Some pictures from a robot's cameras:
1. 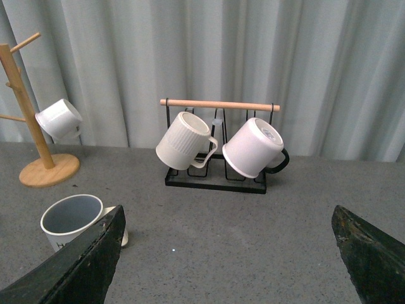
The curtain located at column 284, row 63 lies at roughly 23.8 in from the camera.
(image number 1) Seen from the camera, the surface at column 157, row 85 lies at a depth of 24.1 in.
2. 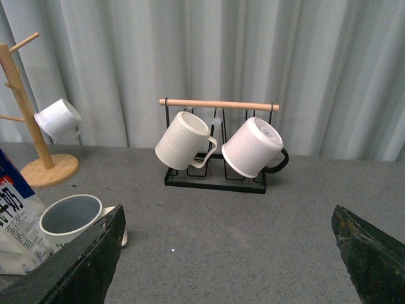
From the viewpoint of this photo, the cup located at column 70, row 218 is 15.2 in away.
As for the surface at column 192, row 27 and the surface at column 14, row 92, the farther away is the surface at column 192, row 27.
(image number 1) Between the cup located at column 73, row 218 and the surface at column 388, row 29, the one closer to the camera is the cup located at column 73, row 218.
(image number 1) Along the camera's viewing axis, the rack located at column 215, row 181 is 22.8 in out.
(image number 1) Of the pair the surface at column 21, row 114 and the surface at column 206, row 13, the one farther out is the surface at column 21, row 114.
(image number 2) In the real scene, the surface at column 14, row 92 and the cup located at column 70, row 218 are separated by 11.9 in, point to point.
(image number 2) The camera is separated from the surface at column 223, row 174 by 23.6 in.
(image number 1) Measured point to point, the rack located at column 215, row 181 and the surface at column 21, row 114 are 21.6 in apart.
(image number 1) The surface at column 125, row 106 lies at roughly 26.5 in from the camera.
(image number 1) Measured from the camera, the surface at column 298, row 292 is 14.0 in away.
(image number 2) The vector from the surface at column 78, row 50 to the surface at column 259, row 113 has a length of 17.0 in.
